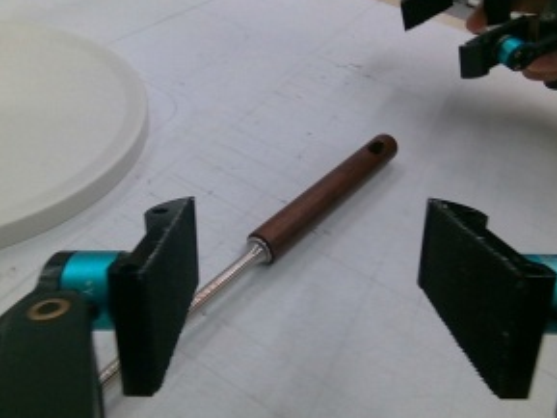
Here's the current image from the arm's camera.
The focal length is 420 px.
How far away from the viewer does the shaft near (222, 274) sit?
Answer:
18.8 centimetres
So which is further, pixel (54, 318) or the handle near (322, 197)?
Answer:
the handle near (322, 197)
Estimate, in the real 3D scene, the distance from the shaft near (222, 274) to pixel (54, 318).
Answer:
12.6 centimetres
If I'm looking through this camera, how far away is pixel (378, 372)?
Answer:
17.1 centimetres
